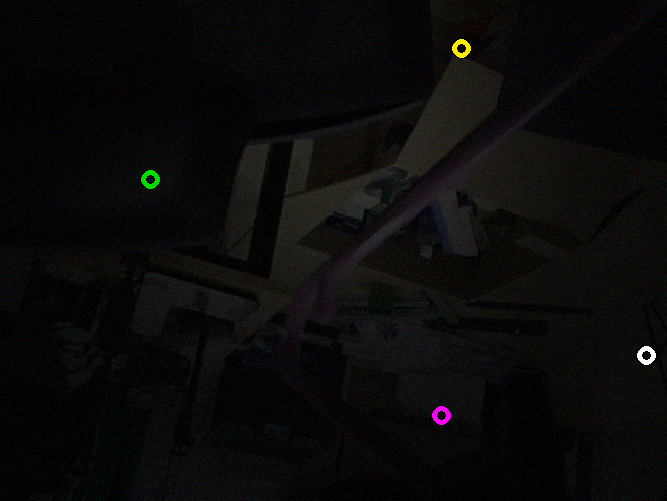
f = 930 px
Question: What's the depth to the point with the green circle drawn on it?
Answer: around 0.76 m

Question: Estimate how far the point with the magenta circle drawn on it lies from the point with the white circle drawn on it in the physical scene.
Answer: around 1.19 m

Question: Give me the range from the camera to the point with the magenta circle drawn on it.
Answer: around 4.76 m

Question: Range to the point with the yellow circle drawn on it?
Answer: around 2.40 m

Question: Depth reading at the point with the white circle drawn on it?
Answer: around 4.01 m

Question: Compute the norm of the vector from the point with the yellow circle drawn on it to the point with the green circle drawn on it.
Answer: around 1.76 m

